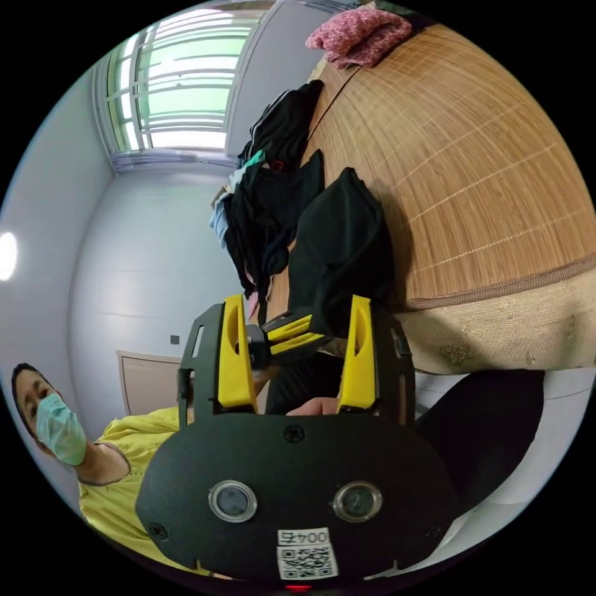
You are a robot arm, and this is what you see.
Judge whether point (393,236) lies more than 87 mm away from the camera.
Yes
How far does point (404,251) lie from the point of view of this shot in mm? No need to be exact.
About 186 mm
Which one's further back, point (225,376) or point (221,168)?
Point (221,168)
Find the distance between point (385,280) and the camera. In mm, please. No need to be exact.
About 193 mm
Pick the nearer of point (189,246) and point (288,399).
Point (288,399)
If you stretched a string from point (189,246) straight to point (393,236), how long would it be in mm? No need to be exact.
About 2272 mm
